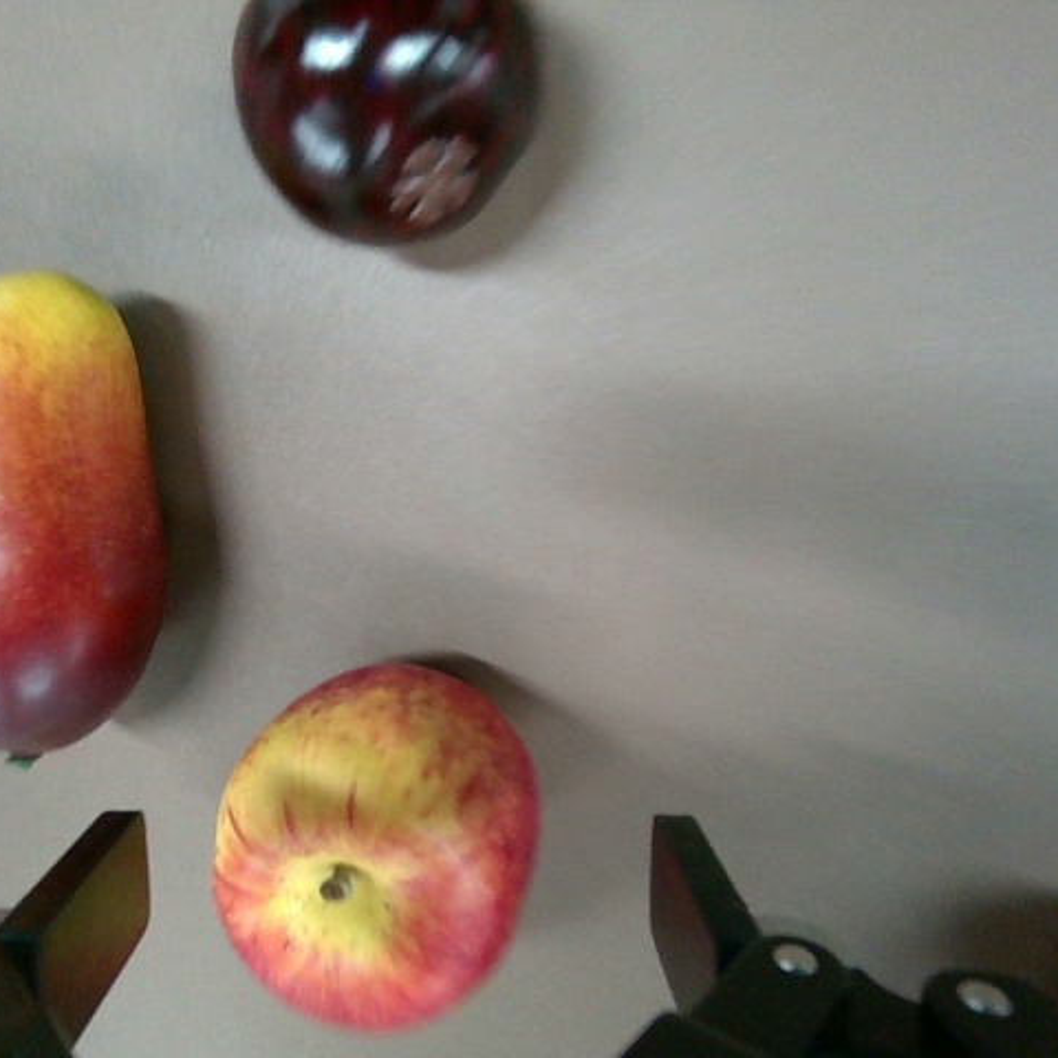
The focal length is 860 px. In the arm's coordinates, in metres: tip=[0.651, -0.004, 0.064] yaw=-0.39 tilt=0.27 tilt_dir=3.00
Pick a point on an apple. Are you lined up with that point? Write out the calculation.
Apple: at (373, 843)
Going straight down, the gripper lands at: (403, 854)
Offset right in the image ≈ -0.006 m
Offset up in the image ≈ 0.003 m
Image right, in the arm's axes = (cos(yaw), sin(yaw)) = (cos(-0.39), sin(-0.39)) = (0.925, -0.380)
Image up, in the arm's axes = (-sin(yaw), cos(yaw)) = (0.380, 0.925)
Move = offset right × image right + offset up × image up = -0.006 × (0.925, -0.380) + 0.003 × (0.380, 0.925) = (-0.004, 0.005) m
Goal = tip + move = (0.651, -0.004) + (-0.004, 0.005) = (0.647, 0.001) m
Distance to move = √((-0.004)² + 0.005²) = 0.006 m
Lined up (within 0.02 m)? 0.006 < 0.02, so yes
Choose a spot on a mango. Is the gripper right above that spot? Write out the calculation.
Mango: at (25, 510)
Going straight down, the gripper lands at: (403, 854)
Offset right in the image ≈ -0.090 m
Offset up in the image ≈ 0.066 m
Image right, in the arm's axes = (cos(yaw), sin(yaw)) = (cos(-0.39), sin(-0.39)) = (0.925, -0.380)
Image up, in the arm's axes = (-sin(yaw), cos(yaw)) = (0.380, 0.925)
Move = offset right × image right + offset up × image up = -0.090 × (0.925, -0.380) + 0.066 × (0.380, 0.925) = (-0.058, 0.095) m
Goal = tip + move = (0.651, -0.004) + (-0.058, 0.095) = (0.593, 0.091) m
Distance to move = √((-0.058)² + 0.095²) = 0.111 m
Lined up (within 0.02 m)? 0.111 ≥ 0.02, so no
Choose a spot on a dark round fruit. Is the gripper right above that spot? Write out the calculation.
Dark round fruit: at (382, 113)
Going straight down, the gripper lands at: (403, 854)
Offset right in the image ≈ -0.004 m
Offset up in the image ≈ 0.140 m
Image right, in the arm's axes = (cos(yaw), sin(yaw)) = (cos(-0.39), sin(-0.39)) = (0.925, -0.380)
Image up, in the arm's axes = (-sin(yaw), cos(yaw)) = (0.380, 0.925)
Move = offset right × image right + offset up × image up = -0.004 × (0.925, -0.380) + 0.140 × (0.380, 0.925) = (0.050, 0.131) m
Goal = tip + move = (0.651, -0.004) + (0.050, 0.131) = (0.701, 0.127) m
Distance to move = √(0.050² + 0.131²) = 0.140 m
Lined up (within 0.02 m)? 0.140 ≥ 0.02, so no
